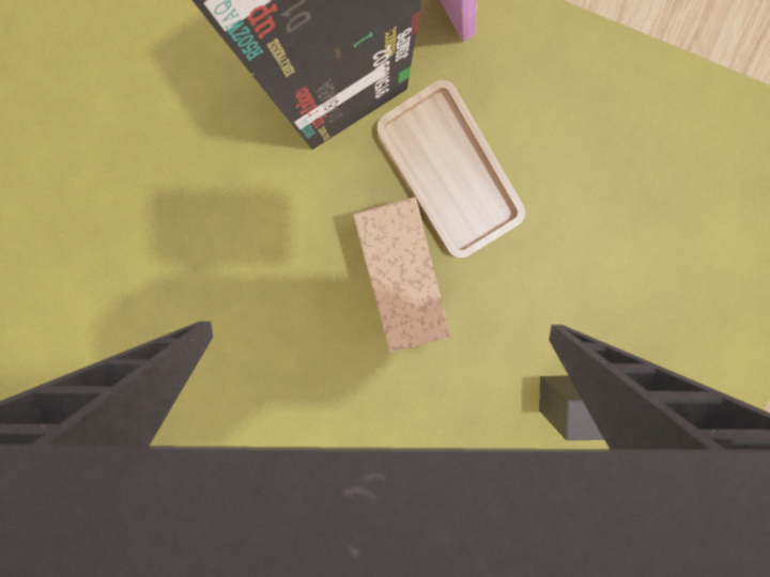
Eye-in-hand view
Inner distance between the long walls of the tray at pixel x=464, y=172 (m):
0.040
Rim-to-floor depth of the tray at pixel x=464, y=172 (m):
0.008
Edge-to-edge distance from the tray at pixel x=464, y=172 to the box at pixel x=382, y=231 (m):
0.004
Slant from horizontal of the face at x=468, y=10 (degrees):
90
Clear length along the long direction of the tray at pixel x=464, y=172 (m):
0.082
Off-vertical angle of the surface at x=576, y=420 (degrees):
90
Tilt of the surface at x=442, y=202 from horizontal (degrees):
0
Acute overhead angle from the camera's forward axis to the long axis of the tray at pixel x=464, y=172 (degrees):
30
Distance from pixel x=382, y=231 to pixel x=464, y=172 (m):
0.073
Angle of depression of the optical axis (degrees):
83
